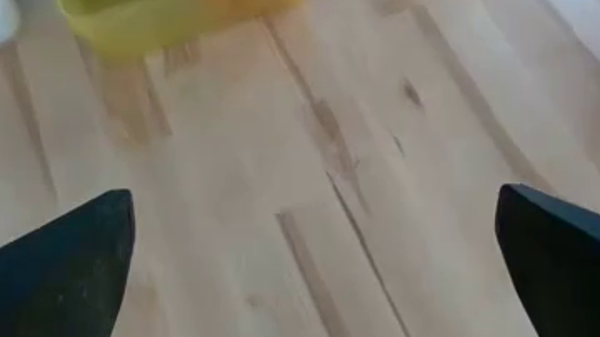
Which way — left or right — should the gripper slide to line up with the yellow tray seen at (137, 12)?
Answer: left
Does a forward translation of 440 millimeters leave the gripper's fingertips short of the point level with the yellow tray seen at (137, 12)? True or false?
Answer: false
